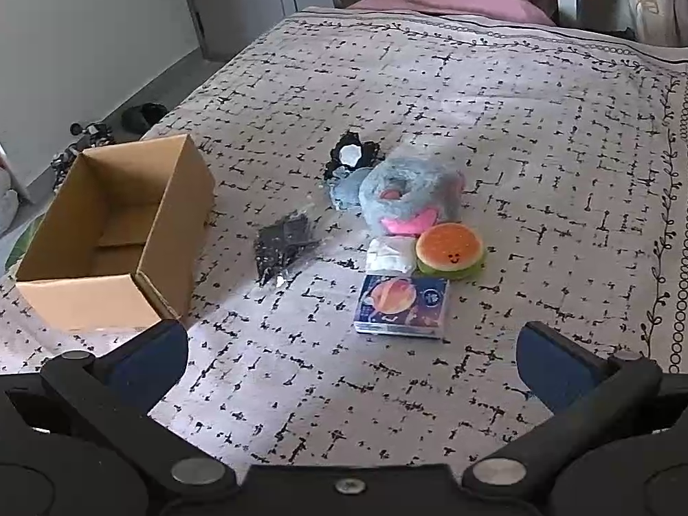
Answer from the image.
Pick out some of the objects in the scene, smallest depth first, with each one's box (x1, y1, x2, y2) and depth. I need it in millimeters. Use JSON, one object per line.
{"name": "blue patterned box", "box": [353, 275, 449, 339], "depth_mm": 407}
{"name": "orange watermelon toy", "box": [416, 223, 485, 280], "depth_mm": 438}
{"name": "white plastic packet", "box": [365, 236, 417, 276], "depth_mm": 451}
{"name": "blue fluffy plush toy", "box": [359, 157, 464, 236], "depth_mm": 455}
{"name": "plastic bag", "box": [254, 211, 321, 289], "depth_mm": 491}
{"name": "open cardboard box", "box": [15, 135, 214, 331], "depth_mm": 563}

